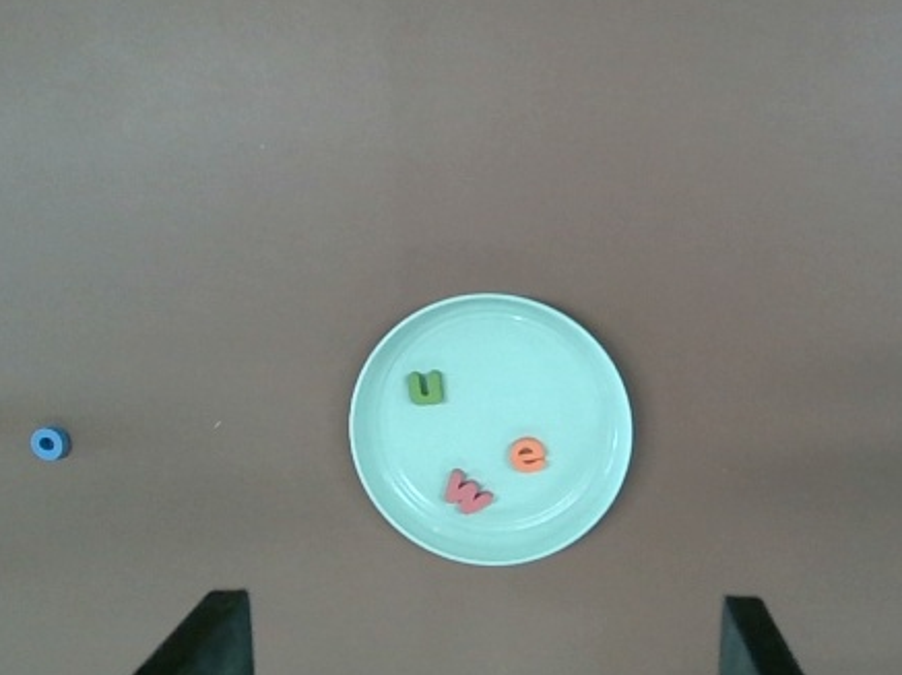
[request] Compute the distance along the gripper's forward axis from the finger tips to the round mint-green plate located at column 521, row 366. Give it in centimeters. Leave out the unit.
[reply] 40.6
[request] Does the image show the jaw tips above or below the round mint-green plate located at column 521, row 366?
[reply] below
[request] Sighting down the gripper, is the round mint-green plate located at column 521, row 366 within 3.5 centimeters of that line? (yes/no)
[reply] yes
